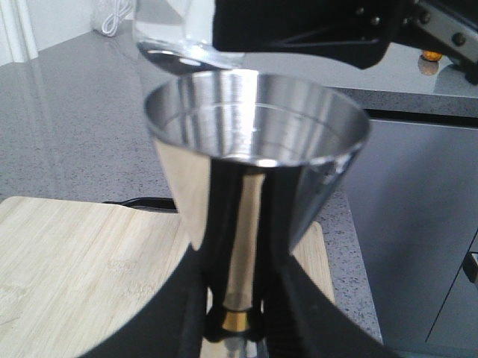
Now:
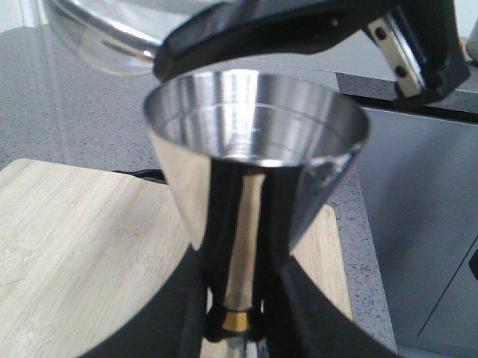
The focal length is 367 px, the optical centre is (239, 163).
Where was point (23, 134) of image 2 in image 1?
[15, 171]
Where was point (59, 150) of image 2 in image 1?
[50, 184]
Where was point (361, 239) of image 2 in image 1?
[350, 252]
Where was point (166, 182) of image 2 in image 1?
[156, 209]
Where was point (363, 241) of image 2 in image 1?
[351, 254]
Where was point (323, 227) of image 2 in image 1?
[311, 244]
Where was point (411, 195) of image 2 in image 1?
[405, 200]
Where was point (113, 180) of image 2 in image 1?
[103, 211]
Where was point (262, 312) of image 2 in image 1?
on the gripper
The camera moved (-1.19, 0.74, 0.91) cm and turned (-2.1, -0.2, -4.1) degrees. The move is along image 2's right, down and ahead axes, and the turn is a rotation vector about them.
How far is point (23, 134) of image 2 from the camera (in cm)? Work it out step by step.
Match in image 1: (15, 171)
Lens distortion: small
Without the rotation = (15, 171) rotated by (2.1, 0.2, 4.1) degrees = (17, 142)
Parallax in y = 142 - 134 = 8 px, too small to triangulate
Depth by eye ≈ 39.9 cm
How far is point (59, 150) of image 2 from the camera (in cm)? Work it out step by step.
Match in image 1: (50, 184)
Lens distortion: small
Without the rotation = (50, 184) rotated by (2.1, 0.2, 4.1) degrees = (51, 157)
Parallax in x = 51 - 59 = -8 px, too small to triangulate
Depth by eye ≈ 38.0 cm
